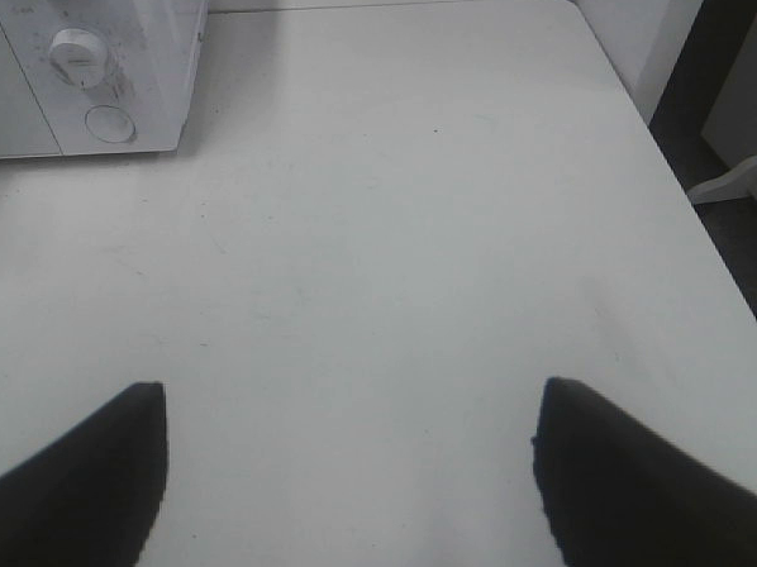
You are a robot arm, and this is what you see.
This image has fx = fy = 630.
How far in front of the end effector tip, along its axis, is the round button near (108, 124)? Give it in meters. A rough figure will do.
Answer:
Approximately 0.40m.
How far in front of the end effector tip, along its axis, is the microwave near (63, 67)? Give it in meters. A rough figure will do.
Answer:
Approximately 0.35m.
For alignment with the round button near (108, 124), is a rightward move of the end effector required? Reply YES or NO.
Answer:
NO.
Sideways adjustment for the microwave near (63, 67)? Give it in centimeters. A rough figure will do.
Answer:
19cm left to line up with the microwave near (63, 67).
